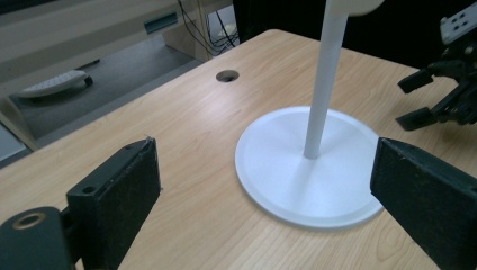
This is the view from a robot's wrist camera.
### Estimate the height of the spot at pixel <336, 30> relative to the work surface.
About 182 mm

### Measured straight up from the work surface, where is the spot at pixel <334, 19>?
About 191 mm

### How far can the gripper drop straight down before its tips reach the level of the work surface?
About 189 mm

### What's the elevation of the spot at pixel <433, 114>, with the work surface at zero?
About 65 mm

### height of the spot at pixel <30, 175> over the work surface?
About 0 mm

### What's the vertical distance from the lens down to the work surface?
About 276 mm

